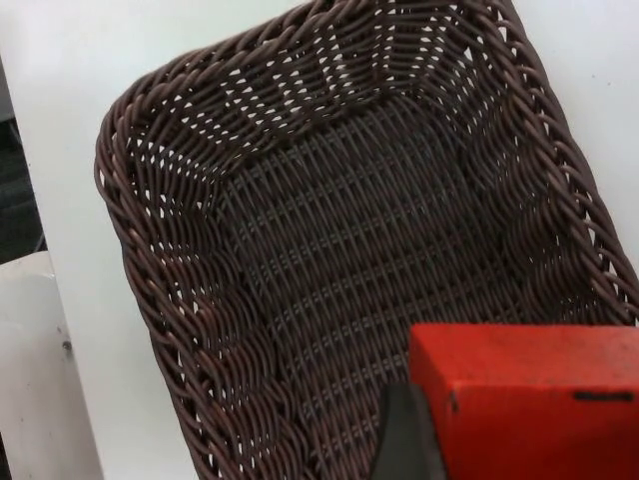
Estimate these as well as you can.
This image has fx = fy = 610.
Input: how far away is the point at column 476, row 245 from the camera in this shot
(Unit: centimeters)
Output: 29.6 centimeters.
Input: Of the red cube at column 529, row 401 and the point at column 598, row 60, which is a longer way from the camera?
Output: The point at column 598, row 60.
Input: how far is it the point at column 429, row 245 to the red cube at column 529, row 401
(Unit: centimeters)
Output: 21.2 centimeters.
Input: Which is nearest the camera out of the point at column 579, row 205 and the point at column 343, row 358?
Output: The point at column 579, row 205.
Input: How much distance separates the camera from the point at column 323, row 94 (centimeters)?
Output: 29.8 centimeters.
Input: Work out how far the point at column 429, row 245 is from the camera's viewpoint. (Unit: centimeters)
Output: 29.9 centimeters.
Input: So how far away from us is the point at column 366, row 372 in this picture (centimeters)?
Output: 29.6 centimeters.
